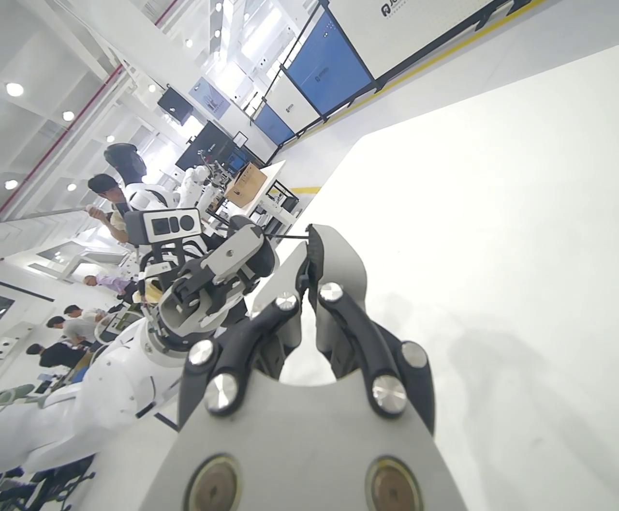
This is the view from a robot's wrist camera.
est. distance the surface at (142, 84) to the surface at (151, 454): 516.0 centimetres
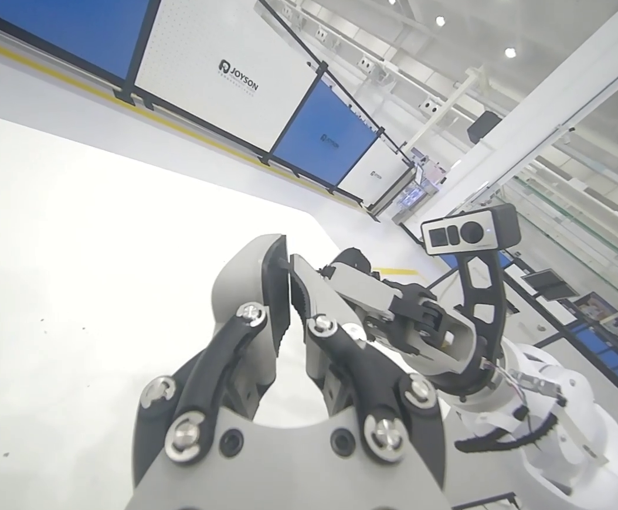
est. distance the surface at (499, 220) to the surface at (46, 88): 212.9 centimetres
